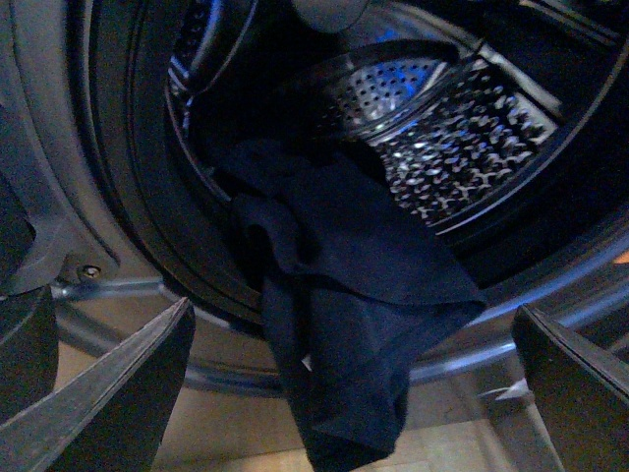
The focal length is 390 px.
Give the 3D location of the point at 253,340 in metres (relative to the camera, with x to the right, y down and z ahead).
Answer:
(-0.045, 0.072, 0.287)

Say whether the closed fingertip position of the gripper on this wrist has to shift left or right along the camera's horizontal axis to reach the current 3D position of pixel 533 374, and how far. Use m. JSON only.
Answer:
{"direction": "right", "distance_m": 0.041}

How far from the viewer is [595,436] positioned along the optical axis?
0.244 ft

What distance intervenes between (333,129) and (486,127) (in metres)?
0.244

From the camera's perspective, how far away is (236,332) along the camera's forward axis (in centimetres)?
28.1

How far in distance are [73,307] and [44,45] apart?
132mm

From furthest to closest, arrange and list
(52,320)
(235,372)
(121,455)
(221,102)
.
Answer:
(221,102), (235,372), (52,320), (121,455)

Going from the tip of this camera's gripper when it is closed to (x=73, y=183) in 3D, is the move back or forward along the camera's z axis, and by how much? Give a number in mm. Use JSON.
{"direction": "forward", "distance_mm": 69}

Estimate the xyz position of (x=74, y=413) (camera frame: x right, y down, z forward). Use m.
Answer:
(-0.039, 0.028, 0.063)

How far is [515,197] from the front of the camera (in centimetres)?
42.2

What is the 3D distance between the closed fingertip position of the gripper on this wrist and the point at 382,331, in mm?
200

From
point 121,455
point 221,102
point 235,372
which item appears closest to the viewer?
point 121,455

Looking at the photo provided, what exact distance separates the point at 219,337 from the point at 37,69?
0.639 ft

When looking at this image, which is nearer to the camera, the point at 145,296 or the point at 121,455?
the point at 121,455

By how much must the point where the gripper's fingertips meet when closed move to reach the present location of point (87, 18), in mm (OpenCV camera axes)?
(-88, -95, 32)

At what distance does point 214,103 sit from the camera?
0.557m

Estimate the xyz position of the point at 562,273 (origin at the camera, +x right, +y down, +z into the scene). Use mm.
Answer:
(201, 26, 315)

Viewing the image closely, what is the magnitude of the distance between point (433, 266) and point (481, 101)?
0.379m

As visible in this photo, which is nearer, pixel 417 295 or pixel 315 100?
pixel 417 295

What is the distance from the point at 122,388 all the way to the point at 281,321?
0.226 m

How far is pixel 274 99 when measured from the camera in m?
0.610

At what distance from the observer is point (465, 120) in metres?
0.599

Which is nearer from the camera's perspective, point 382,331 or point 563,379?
point 563,379

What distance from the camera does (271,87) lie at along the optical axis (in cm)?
59.4

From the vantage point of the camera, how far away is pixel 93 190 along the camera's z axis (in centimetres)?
17.6

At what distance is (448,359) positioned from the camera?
1.184 ft

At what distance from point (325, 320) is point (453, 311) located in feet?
0.346
